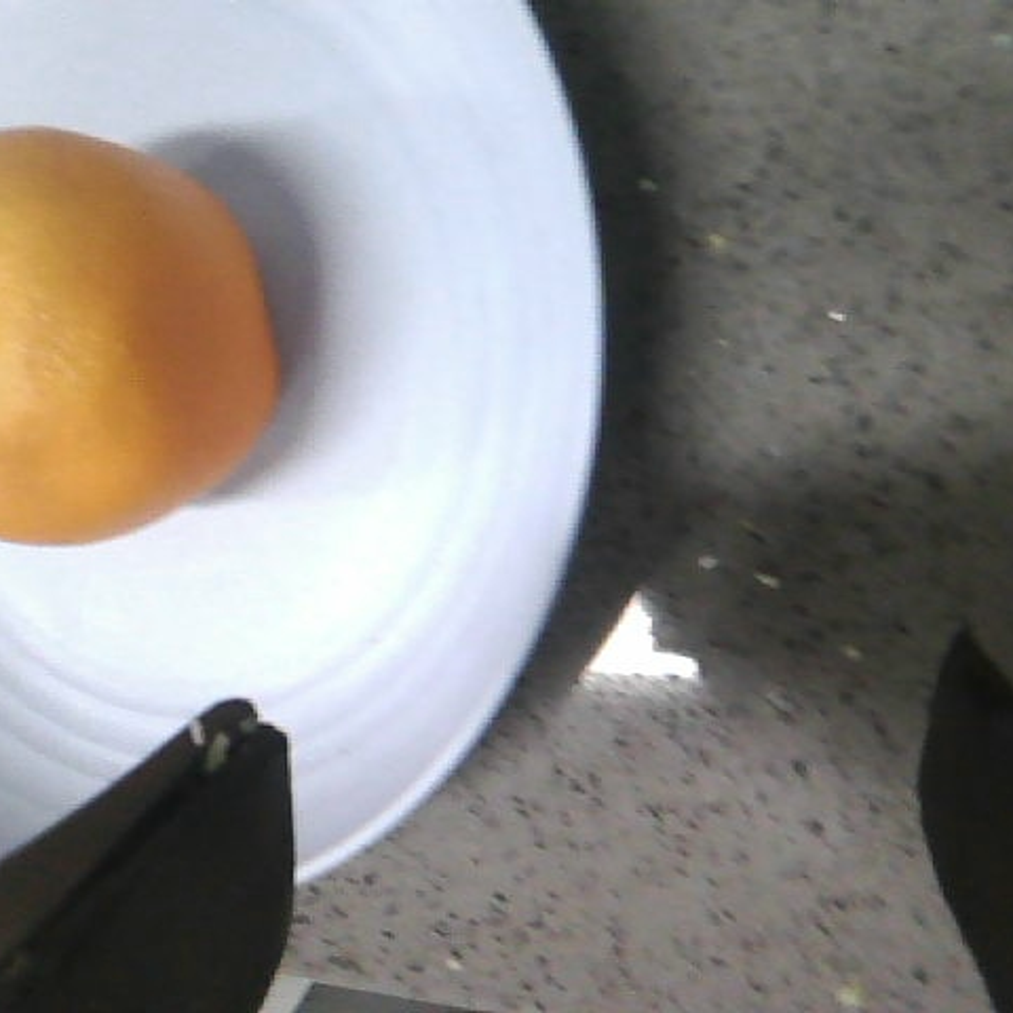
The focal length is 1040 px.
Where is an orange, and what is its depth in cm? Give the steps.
Pixel: (93, 374)
Endpoints: (93, 138), (93, 539)
Size in the image = 539 − 138 = 401 px
Actual size ≈ 7.3 cm
Distance from the camera = focal length × actual size / size in the image = 1040 × 7.3 / 401 = 18.9 cm
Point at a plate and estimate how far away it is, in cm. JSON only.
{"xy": [361, 585], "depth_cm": 22.0}
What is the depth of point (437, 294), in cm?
21.1
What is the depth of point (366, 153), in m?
0.215
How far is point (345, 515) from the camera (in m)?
0.222
